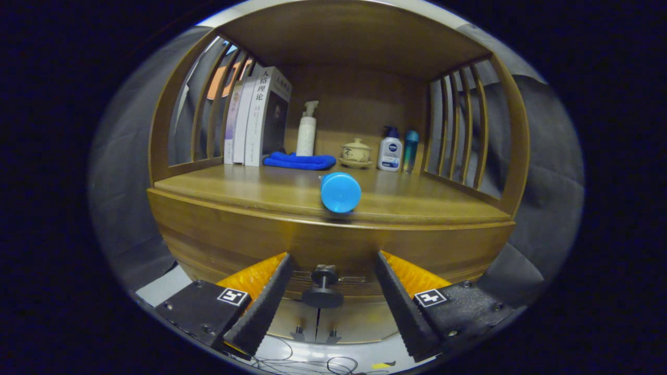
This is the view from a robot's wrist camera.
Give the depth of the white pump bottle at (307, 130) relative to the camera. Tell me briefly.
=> Around 394 mm.
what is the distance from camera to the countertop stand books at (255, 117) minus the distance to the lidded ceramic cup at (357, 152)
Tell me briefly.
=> I'd say -107 mm.
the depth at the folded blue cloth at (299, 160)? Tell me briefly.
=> 329 mm, roughly.
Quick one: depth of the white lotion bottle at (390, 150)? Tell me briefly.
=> About 424 mm from the camera.
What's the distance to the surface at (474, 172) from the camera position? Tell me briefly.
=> That's 254 mm.
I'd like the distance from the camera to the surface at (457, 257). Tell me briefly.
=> The camera is 138 mm from the surface at (457, 257).
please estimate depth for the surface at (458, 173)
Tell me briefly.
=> Its depth is about 305 mm.
